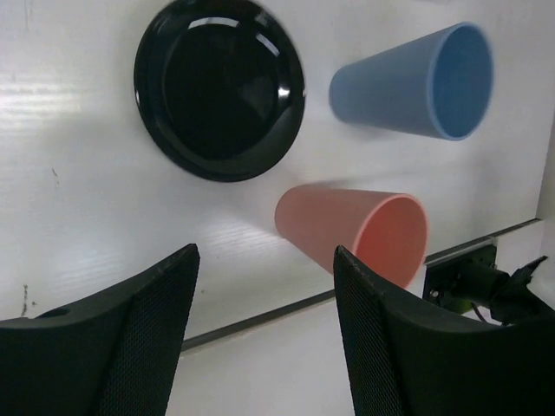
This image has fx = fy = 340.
Query: To slide the blue cup at (x=427, y=87) toward the centre of the photo, which side of it should I push, left or right?
[1] left
[2] right
Result: 2
Query: Using the usual image convention with the origin at the top-left corner, which has a smaller row index: the blue cup at (x=427, y=87) or the pink cup at (x=382, y=225)?
[1] the blue cup
[2] the pink cup
Result: 1
